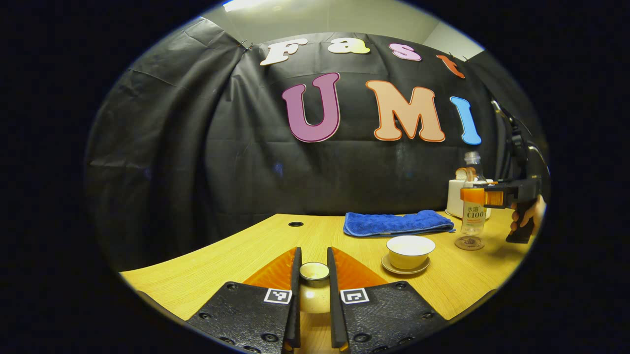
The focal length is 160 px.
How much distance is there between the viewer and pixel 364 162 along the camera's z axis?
584mm

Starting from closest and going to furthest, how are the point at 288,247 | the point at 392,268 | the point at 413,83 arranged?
the point at 392,268
the point at 288,247
the point at 413,83

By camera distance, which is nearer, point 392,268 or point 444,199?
point 392,268

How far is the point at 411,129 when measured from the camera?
0.514m

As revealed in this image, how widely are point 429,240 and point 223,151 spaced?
0.744 m

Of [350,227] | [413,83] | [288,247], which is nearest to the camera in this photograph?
[288,247]

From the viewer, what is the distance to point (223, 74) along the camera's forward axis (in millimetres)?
534

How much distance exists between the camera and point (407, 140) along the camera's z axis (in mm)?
530

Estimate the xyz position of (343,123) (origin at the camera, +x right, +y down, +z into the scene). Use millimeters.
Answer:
(116, -263, 581)

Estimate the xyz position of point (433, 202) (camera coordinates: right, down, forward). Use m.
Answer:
(0.513, 0.106, 0.532)

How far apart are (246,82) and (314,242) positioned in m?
0.878

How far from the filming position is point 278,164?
655 millimetres

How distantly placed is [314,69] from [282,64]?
8.09 inches

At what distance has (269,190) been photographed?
0.667 meters

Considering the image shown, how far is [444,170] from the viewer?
0.504 m

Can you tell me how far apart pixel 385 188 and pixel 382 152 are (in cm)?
15.8

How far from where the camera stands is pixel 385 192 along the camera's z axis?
578 mm

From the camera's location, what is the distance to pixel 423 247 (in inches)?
7.80

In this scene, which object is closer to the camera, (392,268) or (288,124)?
(392,268)

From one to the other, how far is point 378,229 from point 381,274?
18.2 centimetres

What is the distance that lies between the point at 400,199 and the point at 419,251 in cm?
41.7

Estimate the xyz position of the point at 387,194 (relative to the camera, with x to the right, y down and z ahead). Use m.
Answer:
(0.288, 0.062, 0.578)

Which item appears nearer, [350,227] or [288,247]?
[288,247]
